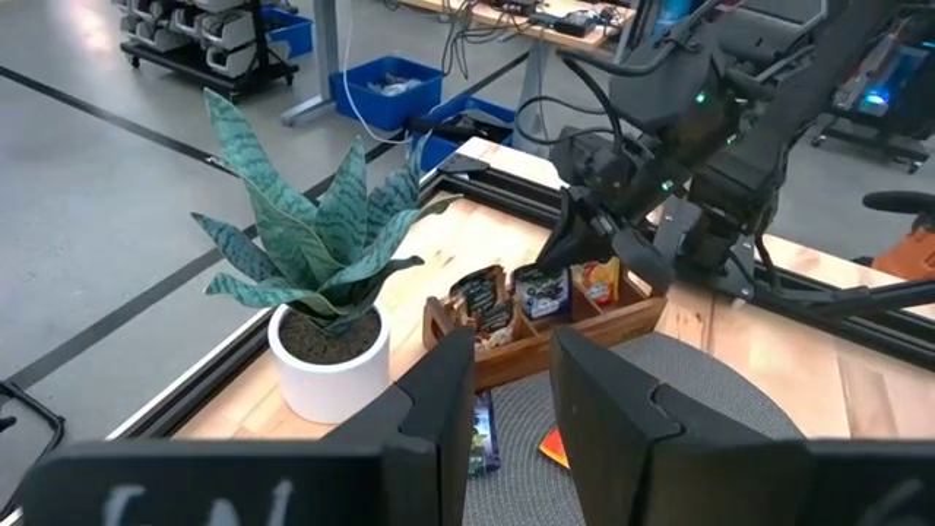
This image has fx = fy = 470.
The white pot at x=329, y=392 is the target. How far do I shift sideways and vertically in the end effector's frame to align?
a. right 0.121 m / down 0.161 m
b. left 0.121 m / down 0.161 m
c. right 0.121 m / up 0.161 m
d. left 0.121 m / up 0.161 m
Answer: b. left 0.121 m / down 0.161 m
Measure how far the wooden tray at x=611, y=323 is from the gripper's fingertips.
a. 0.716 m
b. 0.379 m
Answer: b. 0.379 m
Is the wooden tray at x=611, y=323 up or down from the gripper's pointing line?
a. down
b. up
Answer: a. down
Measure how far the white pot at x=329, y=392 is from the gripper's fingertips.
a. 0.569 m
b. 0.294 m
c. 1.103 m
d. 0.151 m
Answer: b. 0.294 m
